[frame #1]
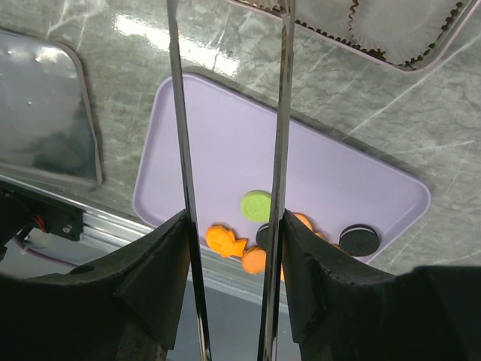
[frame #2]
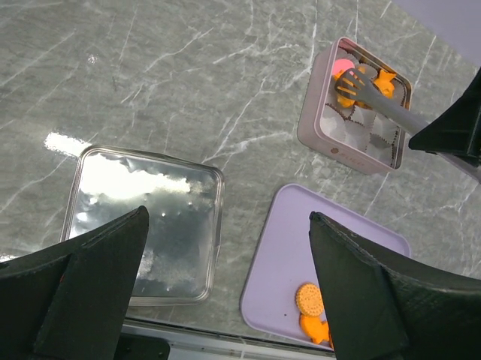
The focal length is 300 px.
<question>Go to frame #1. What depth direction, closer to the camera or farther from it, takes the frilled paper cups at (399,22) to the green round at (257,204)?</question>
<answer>farther</answer>
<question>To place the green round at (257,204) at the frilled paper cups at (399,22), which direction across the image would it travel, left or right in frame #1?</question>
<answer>right</answer>
